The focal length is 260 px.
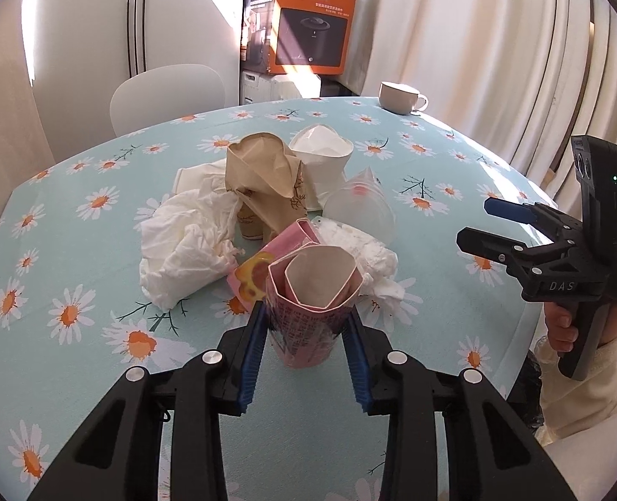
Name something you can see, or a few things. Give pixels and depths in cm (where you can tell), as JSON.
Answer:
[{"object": "crushed pink paper cup", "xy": [307, 307]}, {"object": "clear plastic cup", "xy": [360, 205]}, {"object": "white paper cup", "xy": [323, 154], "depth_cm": 18.7}, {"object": "brown paper cup", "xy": [260, 179], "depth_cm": 14.4}]

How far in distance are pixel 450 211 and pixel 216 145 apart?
0.321 metres

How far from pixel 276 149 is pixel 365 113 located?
449 mm

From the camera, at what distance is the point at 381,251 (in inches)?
6.49

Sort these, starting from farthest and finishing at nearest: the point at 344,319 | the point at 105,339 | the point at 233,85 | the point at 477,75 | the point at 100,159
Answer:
1. the point at 233,85
2. the point at 477,75
3. the point at 100,159
4. the point at 105,339
5. the point at 344,319

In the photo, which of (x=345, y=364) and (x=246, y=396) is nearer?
(x=246, y=396)

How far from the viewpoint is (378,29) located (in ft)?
2.763

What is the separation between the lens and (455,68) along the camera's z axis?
696mm

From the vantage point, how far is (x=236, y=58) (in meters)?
0.969

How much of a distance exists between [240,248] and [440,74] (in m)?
1.061

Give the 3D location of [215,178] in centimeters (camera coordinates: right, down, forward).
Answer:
(-7.3, -5.6, 19.0)

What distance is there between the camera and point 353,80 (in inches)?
45.12

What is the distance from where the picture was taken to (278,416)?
12.3 centimetres

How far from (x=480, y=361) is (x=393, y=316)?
0.082 m

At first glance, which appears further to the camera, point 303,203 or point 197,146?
point 197,146

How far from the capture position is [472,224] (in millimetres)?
272

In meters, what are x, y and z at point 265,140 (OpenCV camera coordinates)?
(-0.029, -0.075, 0.165)

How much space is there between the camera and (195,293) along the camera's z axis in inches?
6.69
